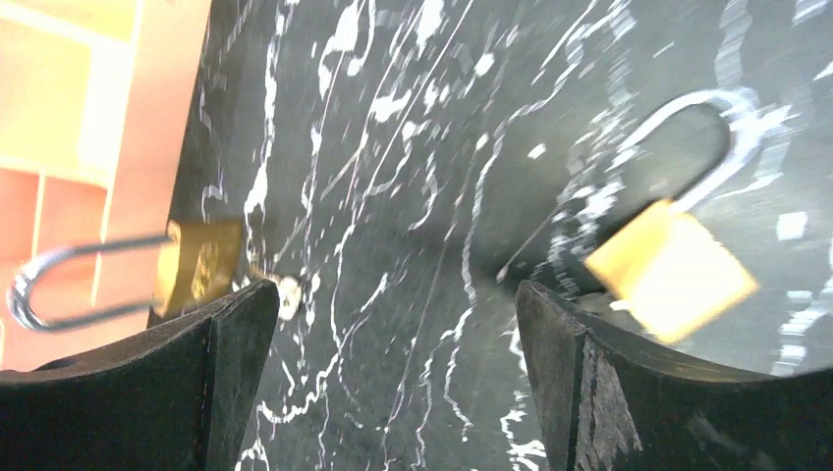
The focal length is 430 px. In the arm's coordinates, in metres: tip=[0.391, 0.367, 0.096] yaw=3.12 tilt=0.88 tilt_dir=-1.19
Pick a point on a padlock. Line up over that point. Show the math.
Padlock: at (200, 245)
Going straight down, the gripper lands at: (463, 262)
Gap right in the image ≈ -0.149 m
Gap up in the image ≈ 0.006 m
Image right, in the arm's axes = (cos(yaw), sin(yaw)) = (cos(3.12), sin(3.12)) = (-1.000, 0.022)
Image up, in the arm's axes = (-sin(yaw), cos(yaw)) = (-0.022, -1.000)
Move = gap right × image right + gap up × image up = -0.149 × (-1.000, 0.022) + 0.006 × (-0.022, -1.000) = (0.149, -0.009) m
Target = tip + move = (0.391, 0.367) + (0.149, -0.009) = (0.540, 0.358) m
Distance to move = √(0.149² + (-0.009)²) = 0.149 m
Lined up to begin with (within 0.02 m)? 0.149 ≥ 0.02, so no
